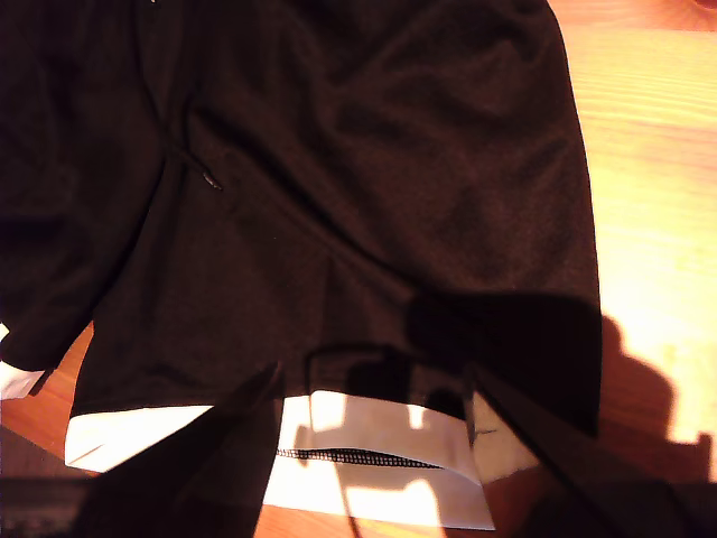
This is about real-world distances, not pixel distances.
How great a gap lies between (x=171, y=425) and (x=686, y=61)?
1.115 feet

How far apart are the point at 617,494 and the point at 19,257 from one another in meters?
0.419

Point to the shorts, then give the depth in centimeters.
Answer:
(337, 168), 29.8 centimeters

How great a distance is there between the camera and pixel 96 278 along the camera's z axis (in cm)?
34.1

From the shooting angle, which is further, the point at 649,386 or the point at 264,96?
the point at 264,96

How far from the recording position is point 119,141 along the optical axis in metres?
0.360

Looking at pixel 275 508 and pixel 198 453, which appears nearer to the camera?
pixel 198 453

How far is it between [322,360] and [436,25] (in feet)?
0.649

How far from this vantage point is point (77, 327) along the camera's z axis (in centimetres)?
34.7

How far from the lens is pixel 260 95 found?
12.87 inches

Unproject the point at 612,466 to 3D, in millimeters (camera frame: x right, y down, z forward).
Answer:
(40, 32, 82)

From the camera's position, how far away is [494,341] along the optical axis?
0.255 metres

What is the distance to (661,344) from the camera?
9.15 inches

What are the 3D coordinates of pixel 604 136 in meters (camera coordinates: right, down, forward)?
(0.120, -0.067, 0.257)

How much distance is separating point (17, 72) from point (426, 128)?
36.8cm

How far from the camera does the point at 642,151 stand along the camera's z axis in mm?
250

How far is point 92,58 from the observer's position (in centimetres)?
39.7

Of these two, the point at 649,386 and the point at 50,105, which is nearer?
the point at 649,386
